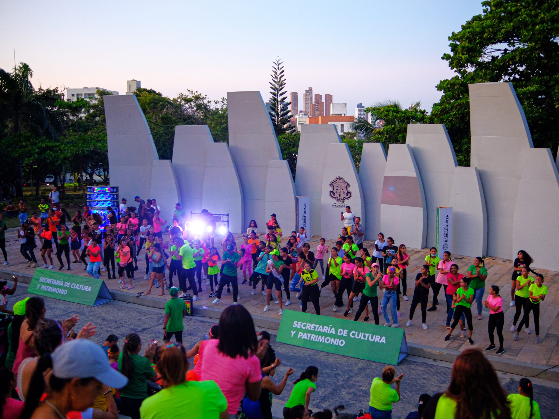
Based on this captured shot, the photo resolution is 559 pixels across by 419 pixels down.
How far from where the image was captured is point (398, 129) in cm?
2381

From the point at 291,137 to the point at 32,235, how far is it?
28.3 metres

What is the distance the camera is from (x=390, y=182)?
17.3 meters

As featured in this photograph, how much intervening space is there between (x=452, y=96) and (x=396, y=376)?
1706 cm

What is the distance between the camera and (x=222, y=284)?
1163cm

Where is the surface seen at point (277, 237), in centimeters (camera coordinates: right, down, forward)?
(-5, 77, 1282)

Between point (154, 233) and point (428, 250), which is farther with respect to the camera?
point (428, 250)

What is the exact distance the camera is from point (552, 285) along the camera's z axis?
1270cm

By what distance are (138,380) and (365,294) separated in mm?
5742

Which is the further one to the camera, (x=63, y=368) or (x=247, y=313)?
(x=247, y=313)

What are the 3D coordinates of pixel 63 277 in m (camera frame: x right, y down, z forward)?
(-5.99, 1.88, 13.07)

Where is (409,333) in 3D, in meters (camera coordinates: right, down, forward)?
(2.76, 2.63, 9.77)

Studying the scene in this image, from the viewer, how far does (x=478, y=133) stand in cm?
1544

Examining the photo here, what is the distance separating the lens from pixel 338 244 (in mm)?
12082

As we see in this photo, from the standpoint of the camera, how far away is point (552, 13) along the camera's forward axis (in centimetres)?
1795

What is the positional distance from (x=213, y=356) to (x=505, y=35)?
2101 centimetres

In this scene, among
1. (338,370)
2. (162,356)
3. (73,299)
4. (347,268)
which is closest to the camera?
(162,356)

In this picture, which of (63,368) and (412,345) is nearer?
(63,368)

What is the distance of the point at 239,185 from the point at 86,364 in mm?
17684

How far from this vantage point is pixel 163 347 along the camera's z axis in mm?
3425

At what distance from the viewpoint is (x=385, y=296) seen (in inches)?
388

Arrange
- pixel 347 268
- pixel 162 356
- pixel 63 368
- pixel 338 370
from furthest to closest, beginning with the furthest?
pixel 347 268, pixel 338 370, pixel 162 356, pixel 63 368

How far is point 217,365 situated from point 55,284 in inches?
439
